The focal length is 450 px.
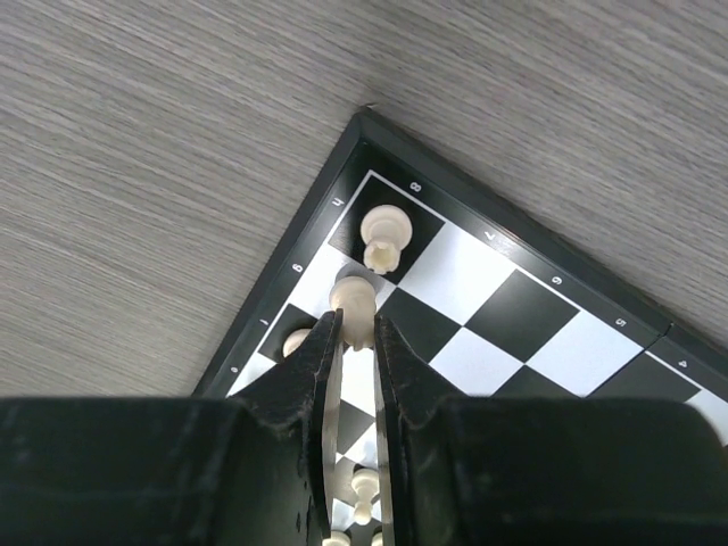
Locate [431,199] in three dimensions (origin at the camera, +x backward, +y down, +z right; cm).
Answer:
(-15.5, -2.5, 2.3)

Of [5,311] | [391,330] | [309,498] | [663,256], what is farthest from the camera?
[5,311]

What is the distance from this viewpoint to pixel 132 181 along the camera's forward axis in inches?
7.19

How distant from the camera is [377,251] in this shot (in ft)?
0.446

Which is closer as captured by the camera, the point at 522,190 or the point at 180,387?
the point at 522,190

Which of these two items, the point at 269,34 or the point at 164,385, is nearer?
the point at 269,34

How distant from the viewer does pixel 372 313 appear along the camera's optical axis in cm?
15.9

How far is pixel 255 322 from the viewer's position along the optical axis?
188 millimetres

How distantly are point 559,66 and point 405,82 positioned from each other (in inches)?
2.00

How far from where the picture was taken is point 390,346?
0.364 feet

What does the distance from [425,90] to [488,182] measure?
4.0 centimetres

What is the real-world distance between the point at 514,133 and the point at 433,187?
0.117 ft

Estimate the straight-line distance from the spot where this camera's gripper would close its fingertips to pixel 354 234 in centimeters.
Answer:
3.5

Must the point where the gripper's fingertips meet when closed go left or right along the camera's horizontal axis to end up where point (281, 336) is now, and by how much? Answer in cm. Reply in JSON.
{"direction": "left", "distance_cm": 3.3}

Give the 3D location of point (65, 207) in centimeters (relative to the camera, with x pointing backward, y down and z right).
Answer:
(-19.2, -2.8, -13.1)

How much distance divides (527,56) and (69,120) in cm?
17.2

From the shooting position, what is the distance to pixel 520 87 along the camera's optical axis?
150 mm

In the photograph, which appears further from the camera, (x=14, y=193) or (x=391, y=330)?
(x=14, y=193)

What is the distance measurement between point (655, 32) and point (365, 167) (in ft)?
0.330

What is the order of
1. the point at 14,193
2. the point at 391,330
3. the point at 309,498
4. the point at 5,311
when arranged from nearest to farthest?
1. the point at 309,498
2. the point at 391,330
3. the point at 14,193
4. the point at 5,311

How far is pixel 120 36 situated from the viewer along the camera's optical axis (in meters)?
0.157

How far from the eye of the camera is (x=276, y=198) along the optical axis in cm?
17.9

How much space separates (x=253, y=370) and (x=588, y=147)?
0.534ft

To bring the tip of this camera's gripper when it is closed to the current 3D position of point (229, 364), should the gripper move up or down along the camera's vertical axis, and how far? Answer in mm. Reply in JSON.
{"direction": "down", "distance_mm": 24}

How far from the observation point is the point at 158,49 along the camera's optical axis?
0.518 feet

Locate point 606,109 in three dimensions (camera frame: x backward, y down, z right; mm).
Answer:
(-150, -55, 82)

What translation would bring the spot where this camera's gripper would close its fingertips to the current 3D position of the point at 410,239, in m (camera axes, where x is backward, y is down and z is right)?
(-0.013, -0.030, 0.019)
